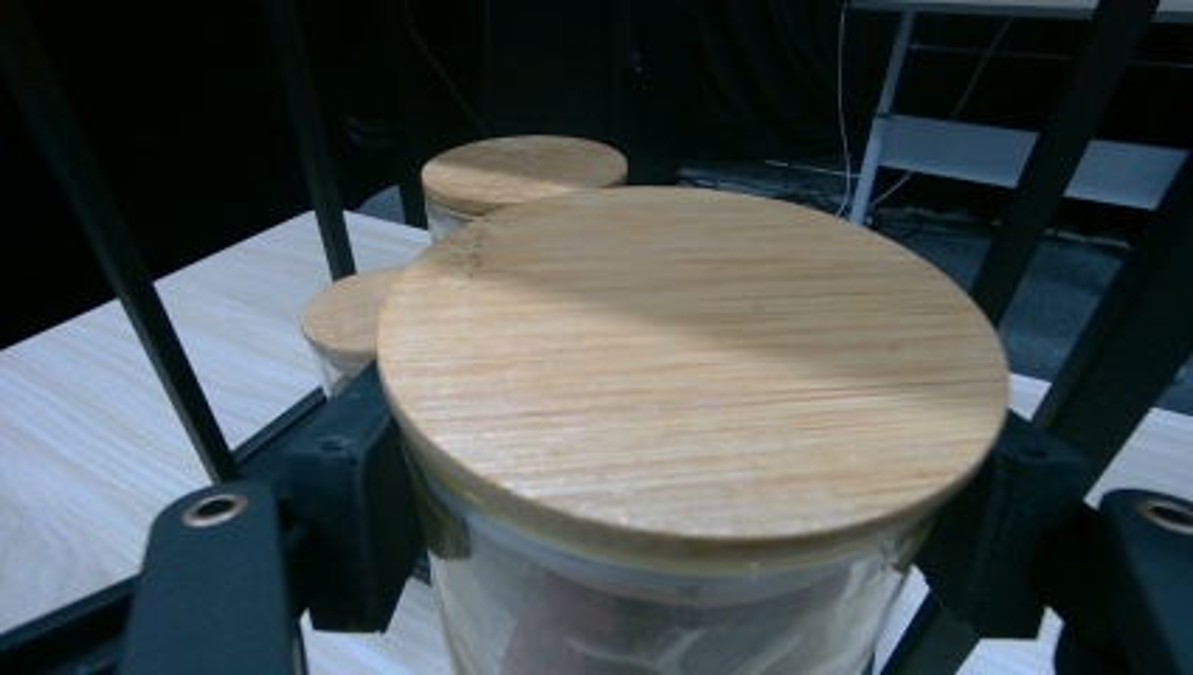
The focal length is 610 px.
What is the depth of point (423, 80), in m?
1.523
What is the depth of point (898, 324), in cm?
7.4
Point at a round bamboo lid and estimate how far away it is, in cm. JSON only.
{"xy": [341, 313], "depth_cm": 24.5}
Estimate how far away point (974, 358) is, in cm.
6.9
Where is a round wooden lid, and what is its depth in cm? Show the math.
Pixel: (693, 375)
Endpoints: (384, 379), (1005, 379)
Size in pixels = 1005 - 384 = 621 px
True size: about 6.7 cm
Depth = focal length * true size / size in pixels = 610 * 6.7 / 621 = 6.6 cm
